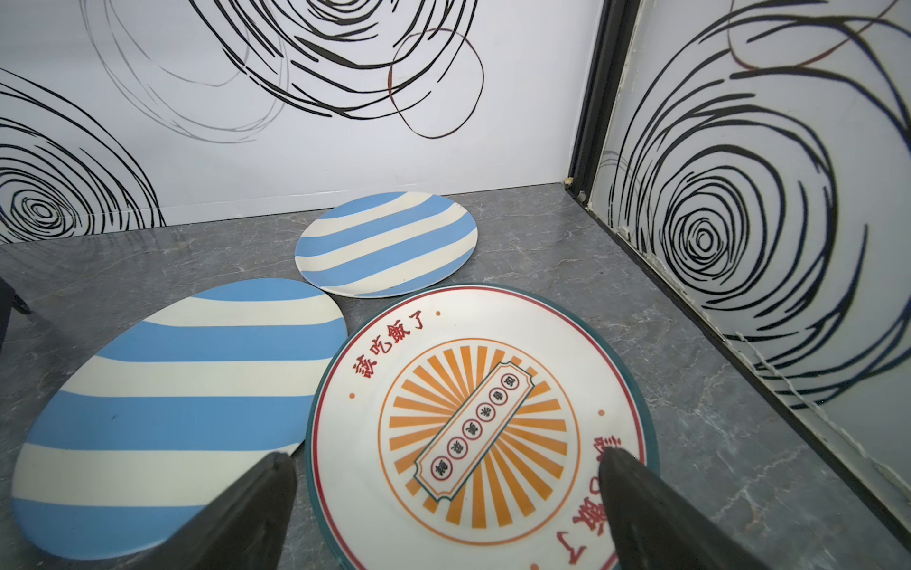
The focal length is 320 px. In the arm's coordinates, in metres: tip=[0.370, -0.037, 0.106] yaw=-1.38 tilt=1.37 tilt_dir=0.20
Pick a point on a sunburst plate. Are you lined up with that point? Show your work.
Sunburst plate: pixel (472, 419)
Where the gripper would land if lowered straight down: (458, 566)
Gap right in the picture ≈ 0.011 m
Gap up in the picture ≈ 0.071 m
Picture right, in the arm's axes = (cos(yaw), sin(yaw)) = (cos(-1.38), sin(-1.38)) = (0.190, -0.982)
Picture up, in the arm's axes = (-sin(yaw), cos(yaw)) = (0.982, 0.190)
Move = gap right × picture right + gap up × picture up = 0.011 × (0.190, -0.982) + 0.071 × (0.982, 0.190) = (0.072, 0.003) m
Goal = tip + move = (0.370, -0.037) + (0.072, 0.003) = (0.442, -0.034) m
Distance to move = √(0.072² + 0.003²) = 0.072 m
Lined up (within 0.02 m)? 0.072 ≥ 0.02, so no
